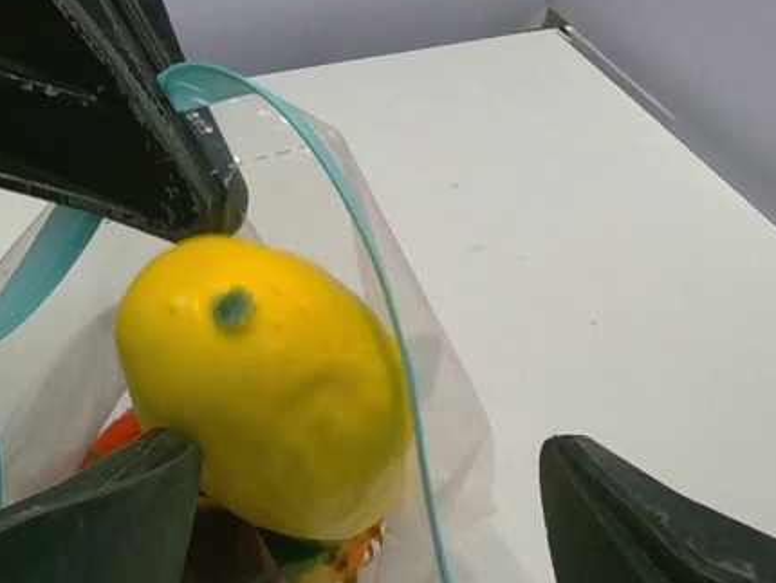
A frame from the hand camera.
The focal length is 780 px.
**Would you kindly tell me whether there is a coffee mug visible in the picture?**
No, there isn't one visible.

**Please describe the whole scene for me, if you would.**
A clear bag with a teal edge stands open on a plain white surface, holding a smooth yellow fruit with a greenish spot at its end and some red, orange and green items beneath it. Dark, worn gripper parts reach in from the upper left and the bottom corners. A plain grayish surface is visible beyond the white one.

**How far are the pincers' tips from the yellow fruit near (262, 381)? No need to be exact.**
23 mm.

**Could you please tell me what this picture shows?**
A yellow fruit, possibly a lemon or mango, sits on top of other colorful items in a clear plastic bag with a teal rim, with dark gripper parts around it and a white surface behind.

